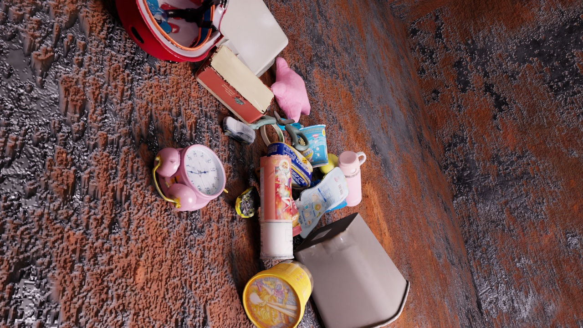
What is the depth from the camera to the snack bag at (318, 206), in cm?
106.5
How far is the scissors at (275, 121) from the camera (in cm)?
101.4
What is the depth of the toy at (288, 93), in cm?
117.0
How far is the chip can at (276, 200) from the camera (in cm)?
88.1
